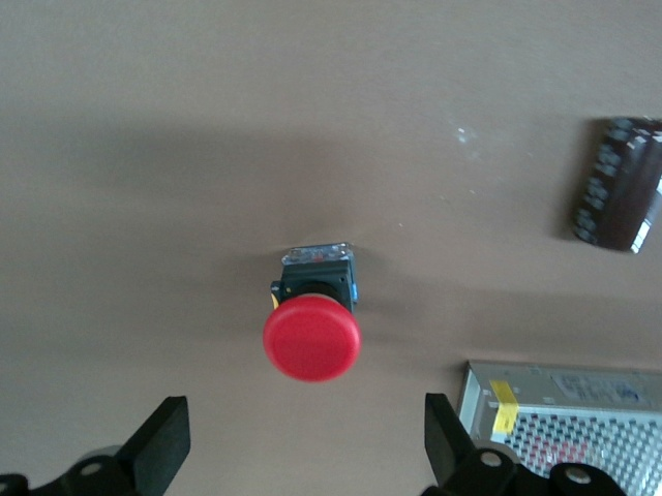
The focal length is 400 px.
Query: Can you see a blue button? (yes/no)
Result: no
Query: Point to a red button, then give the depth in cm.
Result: (311, 337), 15.4 centimetres
